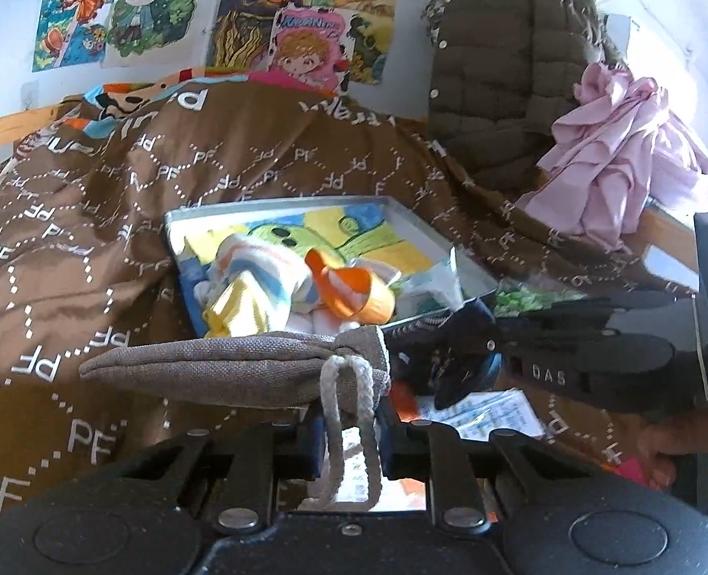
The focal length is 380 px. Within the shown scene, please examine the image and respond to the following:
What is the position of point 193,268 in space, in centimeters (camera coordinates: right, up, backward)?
(-15.4, 2.0, -34.6)

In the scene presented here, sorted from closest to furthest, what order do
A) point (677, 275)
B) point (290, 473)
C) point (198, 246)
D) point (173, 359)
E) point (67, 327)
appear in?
point (290, 473) → point (173, 359) → point (67, 327) → point (198, 246) → point (677, 275)

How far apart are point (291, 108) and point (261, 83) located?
0.337ft

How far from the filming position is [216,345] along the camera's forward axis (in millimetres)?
145

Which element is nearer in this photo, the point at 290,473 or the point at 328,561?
the point at 328,561

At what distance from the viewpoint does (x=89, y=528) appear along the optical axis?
45 mm

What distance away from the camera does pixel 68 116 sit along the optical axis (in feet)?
2.101

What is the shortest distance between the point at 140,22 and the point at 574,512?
4.069 ft

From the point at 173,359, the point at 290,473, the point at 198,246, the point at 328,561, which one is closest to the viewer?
the point at 328,561

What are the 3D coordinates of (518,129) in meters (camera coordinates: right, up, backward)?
(0.358, 0.351, -0.740)

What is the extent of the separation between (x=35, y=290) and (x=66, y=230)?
0.141 meters

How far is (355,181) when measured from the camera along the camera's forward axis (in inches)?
24.63

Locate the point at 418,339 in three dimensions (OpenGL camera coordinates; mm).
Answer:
(45, -36, -263)

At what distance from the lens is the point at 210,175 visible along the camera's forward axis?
1.690 ft

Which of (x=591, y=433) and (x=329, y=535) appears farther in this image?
(x=591, y=433)

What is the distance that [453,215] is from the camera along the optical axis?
649 millimetres

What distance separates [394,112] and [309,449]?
1221 mm

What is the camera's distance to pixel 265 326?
28.0 centimetres

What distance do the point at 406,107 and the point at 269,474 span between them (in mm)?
1257

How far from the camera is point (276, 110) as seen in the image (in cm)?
63.9

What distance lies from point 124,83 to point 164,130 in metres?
0.470

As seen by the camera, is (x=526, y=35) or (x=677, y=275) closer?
(x=677, y=275)

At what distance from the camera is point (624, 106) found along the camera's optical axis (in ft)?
1.825
